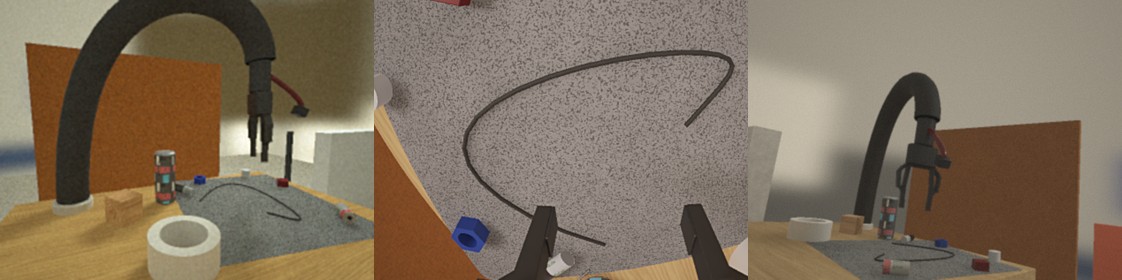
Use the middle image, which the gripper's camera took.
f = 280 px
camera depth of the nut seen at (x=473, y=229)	29.7 cm
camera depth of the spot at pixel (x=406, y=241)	56.1 cm
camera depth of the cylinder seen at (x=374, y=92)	22.7 cm
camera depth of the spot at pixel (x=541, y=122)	24.7 cm
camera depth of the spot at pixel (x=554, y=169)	26.9 cm
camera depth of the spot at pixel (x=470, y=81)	23.8 cm
